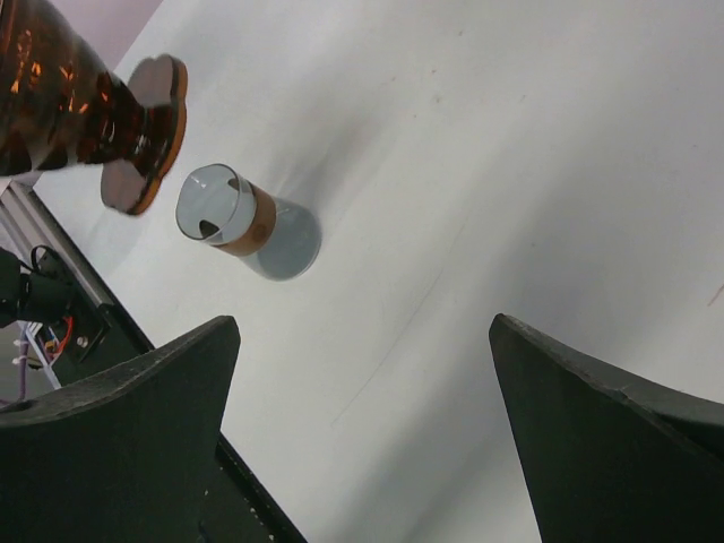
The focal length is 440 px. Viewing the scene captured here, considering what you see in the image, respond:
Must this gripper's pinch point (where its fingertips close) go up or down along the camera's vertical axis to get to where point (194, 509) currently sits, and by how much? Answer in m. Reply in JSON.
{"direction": "down", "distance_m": 0.044}

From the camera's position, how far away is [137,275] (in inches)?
23.16

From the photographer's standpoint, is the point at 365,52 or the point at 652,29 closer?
the point at 652,29

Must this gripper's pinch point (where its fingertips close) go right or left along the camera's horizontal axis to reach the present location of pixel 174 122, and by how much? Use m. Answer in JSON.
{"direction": "left", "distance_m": 0.096}

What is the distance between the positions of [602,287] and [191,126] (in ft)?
1.813

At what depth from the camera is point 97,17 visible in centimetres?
70.9

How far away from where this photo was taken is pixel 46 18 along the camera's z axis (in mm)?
190

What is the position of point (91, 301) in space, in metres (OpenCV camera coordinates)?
(-0.377, 0.037, 0.598)

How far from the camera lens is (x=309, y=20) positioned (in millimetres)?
574

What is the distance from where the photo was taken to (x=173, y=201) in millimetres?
594

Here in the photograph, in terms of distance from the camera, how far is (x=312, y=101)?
1.768 feet

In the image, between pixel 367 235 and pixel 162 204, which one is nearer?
pixel 367 235

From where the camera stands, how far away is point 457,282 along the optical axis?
415 millimetres

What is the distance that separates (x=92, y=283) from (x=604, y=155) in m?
0.645

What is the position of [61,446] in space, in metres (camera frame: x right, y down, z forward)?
(-0.045, 0.025, 0.065)

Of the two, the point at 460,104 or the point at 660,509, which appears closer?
the point at 660,509

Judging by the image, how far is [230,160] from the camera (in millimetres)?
570

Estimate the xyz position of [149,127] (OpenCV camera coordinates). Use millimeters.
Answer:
(-112, -76, 226)

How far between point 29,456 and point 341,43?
0.575 metres

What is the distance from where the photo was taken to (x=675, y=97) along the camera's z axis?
377 mm

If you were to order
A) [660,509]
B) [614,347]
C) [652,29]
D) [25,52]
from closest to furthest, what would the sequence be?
[660,509] → [25,52] → [614,347] → [652,29]

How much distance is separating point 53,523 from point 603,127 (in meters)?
0.453

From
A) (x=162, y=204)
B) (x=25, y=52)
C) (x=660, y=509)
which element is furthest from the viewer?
(x=162, y=204)

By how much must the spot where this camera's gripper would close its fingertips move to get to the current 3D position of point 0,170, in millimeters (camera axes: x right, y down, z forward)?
(-163, -63, 46)

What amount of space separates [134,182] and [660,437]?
249 mm

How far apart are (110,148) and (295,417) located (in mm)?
314

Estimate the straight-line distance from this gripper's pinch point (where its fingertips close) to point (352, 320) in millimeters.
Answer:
301
